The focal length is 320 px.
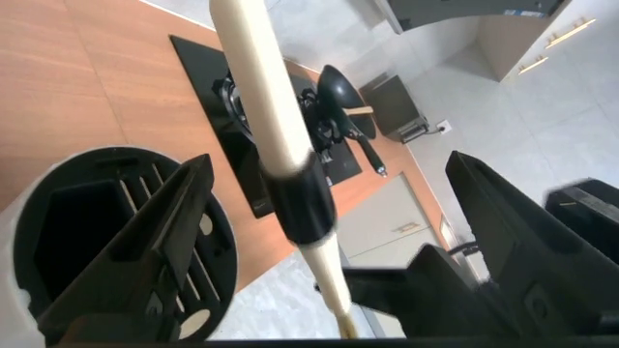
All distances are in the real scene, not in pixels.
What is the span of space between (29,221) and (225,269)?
4.91 inches

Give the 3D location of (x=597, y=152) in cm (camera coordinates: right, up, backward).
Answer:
(158.4, 12.9, -172.5)

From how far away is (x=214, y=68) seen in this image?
648 millimetres

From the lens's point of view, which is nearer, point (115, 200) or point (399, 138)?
point (115, 200)

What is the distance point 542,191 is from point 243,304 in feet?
5.87

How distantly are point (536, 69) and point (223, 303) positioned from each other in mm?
2200

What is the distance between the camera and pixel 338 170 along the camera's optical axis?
3.219 feet

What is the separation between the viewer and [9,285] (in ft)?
0.46

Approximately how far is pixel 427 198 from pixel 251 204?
1.62 m

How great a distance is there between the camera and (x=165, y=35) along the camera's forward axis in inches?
22.54

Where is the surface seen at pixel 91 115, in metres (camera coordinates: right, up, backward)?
(-0.277, 0.077, -0.397)

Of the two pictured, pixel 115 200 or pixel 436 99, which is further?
pixel 436 99

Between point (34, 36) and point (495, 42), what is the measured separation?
180.9 cm

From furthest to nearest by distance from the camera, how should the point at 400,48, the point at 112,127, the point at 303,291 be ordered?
1. the point at 303,291
2. the point at 400,48
3. the point at 112,127

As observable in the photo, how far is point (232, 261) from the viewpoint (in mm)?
251

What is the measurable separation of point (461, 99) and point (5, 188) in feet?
7.05

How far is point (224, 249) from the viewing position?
25.1 cm

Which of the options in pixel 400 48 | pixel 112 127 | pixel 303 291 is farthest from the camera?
pixel 303 291

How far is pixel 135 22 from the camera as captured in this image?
526mm

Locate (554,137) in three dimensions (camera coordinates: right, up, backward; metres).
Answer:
(1.406, 0.219, -1.797)

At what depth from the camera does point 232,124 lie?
627mm

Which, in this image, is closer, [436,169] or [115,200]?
[115,200]

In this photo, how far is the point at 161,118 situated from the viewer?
485mm
